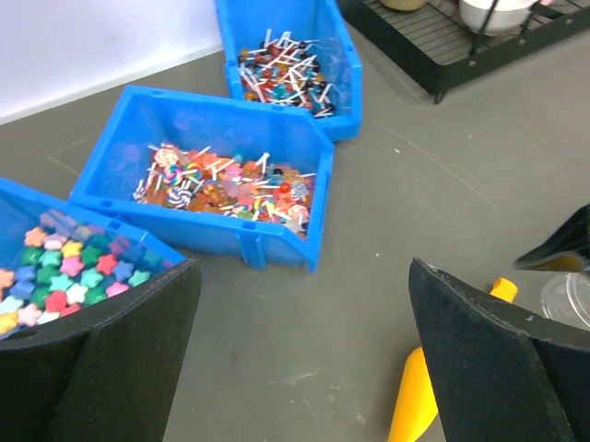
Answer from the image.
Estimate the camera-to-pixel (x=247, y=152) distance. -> approx. 453mm
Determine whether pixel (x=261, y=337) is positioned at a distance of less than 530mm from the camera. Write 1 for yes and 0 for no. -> 1
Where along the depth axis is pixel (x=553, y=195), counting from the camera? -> approx. 474mm
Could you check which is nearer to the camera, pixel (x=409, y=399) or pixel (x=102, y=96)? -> pixel (x=409, y=399)
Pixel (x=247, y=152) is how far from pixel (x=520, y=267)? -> approx. 322mm
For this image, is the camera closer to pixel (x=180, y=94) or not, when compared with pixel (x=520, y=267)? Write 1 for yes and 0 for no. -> 0
